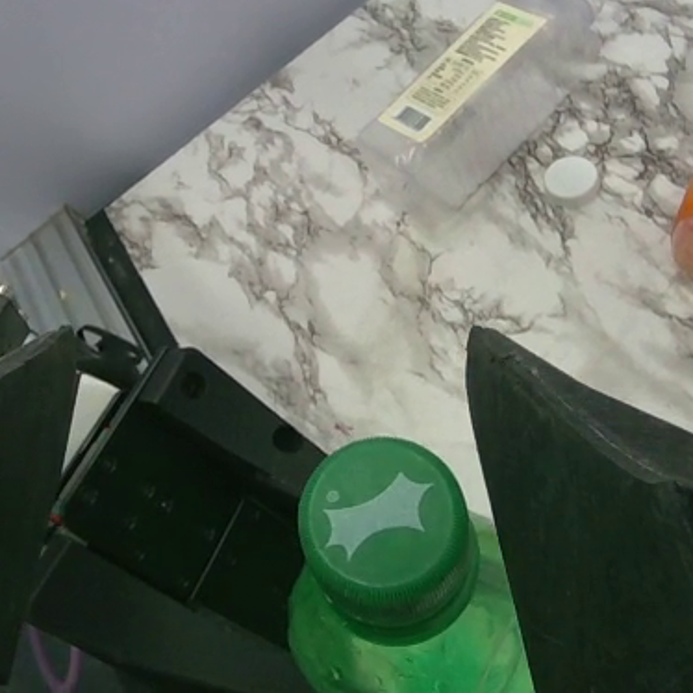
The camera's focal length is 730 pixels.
Question: I'm about to grab the green cap near column 388, row 540. How wide is it?
Answer: Approximately 28 millimeters

Question: Before I pick it up, is the white cap near column 573, row 178 wider than 20 millimeters?
Answer: Yes

Question: please estimate depth for the white cap near column 573, row 178
Answer: Approximately 550 millimeters

Question: I'd like the distance from the camera to the green bottle near column 399, row 599.
Answer: Approximately 114 millimeters

Question: What's the distance from my viewpoint to the green cap near column 388, row 540?
Answer: Approximately 119 millimeters

